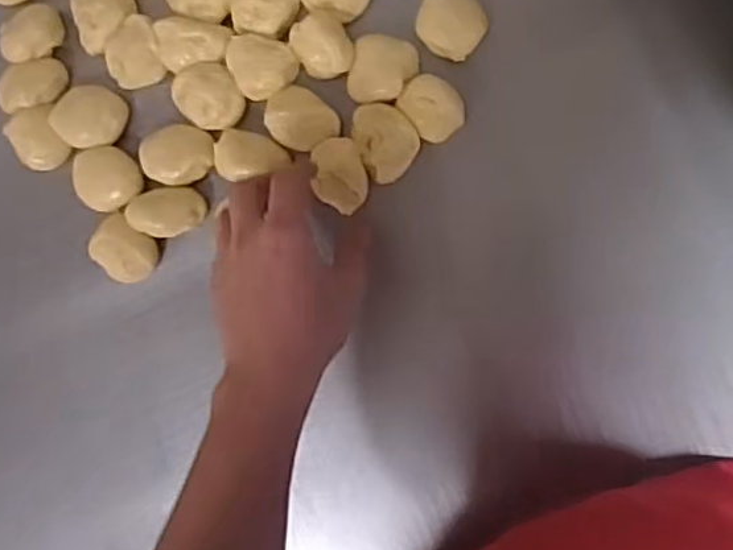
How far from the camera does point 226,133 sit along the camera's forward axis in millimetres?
578

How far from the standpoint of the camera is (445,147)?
22.15 inches

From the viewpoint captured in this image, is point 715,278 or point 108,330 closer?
point 715,278

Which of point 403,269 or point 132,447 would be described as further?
point 132,447

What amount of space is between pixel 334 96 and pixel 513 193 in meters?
0.156

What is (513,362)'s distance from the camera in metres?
0.579

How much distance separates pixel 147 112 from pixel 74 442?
0.288m

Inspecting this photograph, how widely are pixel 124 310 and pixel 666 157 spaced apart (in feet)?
1.436

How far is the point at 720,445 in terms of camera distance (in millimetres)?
535

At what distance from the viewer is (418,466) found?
594 millimetres

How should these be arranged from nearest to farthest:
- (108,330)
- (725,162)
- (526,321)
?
(725,162), (526,321), (108,330)

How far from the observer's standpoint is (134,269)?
62.4 centimetres

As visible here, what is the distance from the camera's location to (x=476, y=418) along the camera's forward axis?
587mm

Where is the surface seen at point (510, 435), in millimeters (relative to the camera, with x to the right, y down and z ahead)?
(111, 122, 581)

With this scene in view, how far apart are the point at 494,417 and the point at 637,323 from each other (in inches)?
5.12

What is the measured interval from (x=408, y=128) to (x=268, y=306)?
18.1 centimetres

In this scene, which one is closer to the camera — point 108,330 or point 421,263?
point 421,263

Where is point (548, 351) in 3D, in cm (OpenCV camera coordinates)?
(13.9, 5.8, 57.2)

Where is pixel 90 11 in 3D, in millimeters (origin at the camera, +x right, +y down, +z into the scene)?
(-214, -207, 596)

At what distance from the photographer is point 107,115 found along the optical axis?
0.615 m

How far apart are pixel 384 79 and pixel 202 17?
15.2 cm

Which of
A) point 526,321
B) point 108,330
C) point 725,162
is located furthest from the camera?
point 108,330

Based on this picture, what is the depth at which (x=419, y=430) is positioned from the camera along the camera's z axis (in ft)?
1.948
